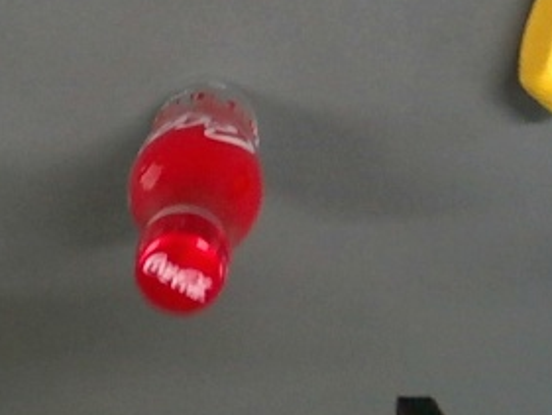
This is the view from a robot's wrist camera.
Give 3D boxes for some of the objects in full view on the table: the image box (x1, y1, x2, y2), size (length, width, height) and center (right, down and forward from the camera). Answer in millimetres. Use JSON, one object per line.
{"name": "red coca-cola bottle", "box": [130, 83, 263, 313], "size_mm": [46, 40, 183], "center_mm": [-31, -18, 301]}

